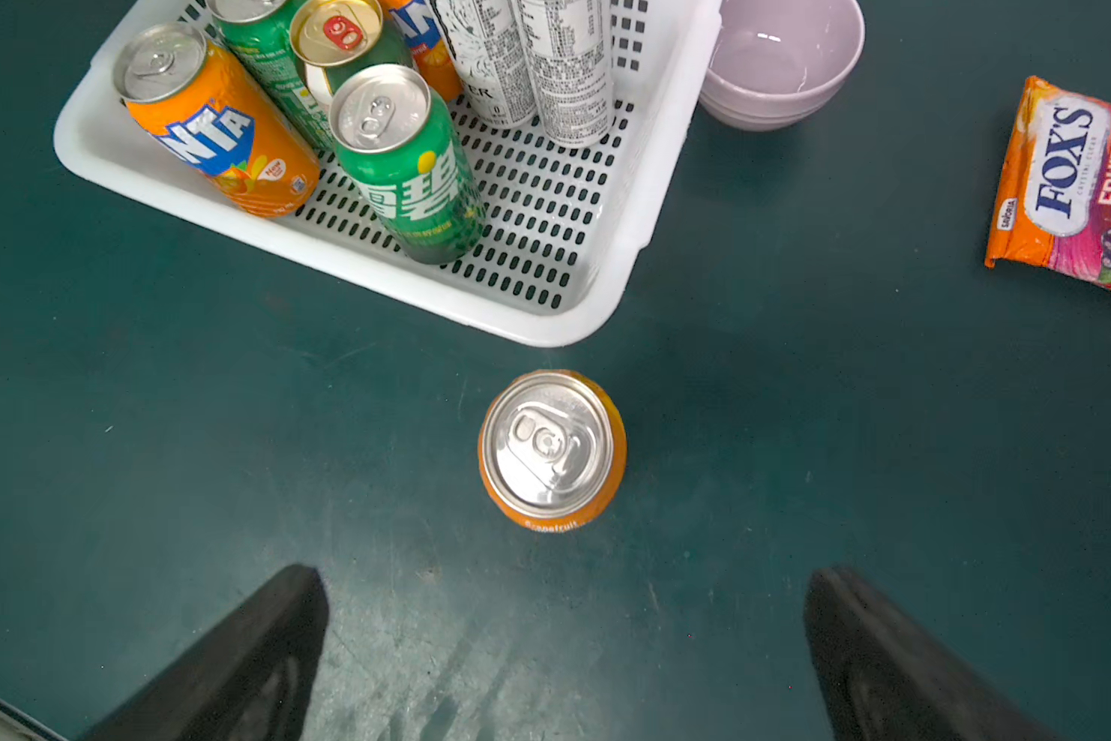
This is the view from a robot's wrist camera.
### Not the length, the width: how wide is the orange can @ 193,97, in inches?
about 2.5 in

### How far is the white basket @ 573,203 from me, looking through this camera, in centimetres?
about 37.6 cm

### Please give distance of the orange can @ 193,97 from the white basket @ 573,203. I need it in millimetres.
about 241 mm

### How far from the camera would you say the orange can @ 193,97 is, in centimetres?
about 28.6 cm

